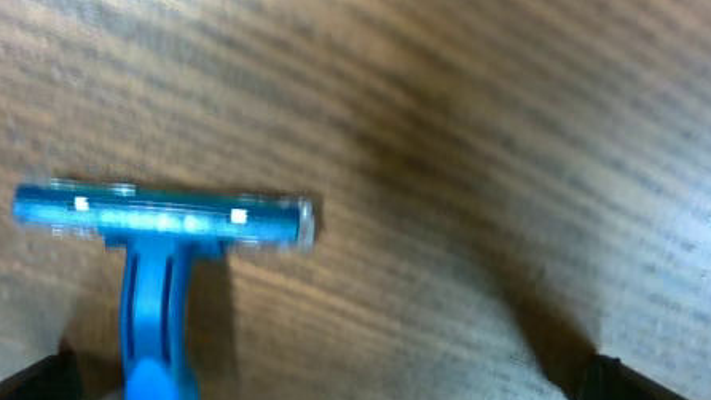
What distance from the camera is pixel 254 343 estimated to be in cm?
9.4

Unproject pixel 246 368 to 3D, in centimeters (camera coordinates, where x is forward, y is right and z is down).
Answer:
(9.6, -2.1, 3.2)

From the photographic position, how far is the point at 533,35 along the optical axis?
7.5 cm

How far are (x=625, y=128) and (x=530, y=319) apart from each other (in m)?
0.037

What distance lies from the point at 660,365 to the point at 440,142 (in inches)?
2.47

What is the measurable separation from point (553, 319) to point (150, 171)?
7.4cm

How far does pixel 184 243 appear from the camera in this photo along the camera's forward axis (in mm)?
82

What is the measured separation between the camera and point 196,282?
0.089m

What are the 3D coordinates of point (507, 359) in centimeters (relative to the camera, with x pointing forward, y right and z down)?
(9.8, 2.8, 3.0)

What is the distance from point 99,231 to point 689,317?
0.103 m

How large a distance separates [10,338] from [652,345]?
4.68 inches

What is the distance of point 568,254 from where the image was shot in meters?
0.090

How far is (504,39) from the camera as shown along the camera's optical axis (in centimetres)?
7.5

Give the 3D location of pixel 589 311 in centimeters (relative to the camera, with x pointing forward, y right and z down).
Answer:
(9.4, 4.2, 2.0)

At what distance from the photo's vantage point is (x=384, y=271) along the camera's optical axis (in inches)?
3.53

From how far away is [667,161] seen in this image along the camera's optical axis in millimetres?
84

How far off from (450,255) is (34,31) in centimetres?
7.3

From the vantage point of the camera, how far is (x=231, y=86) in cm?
7.6
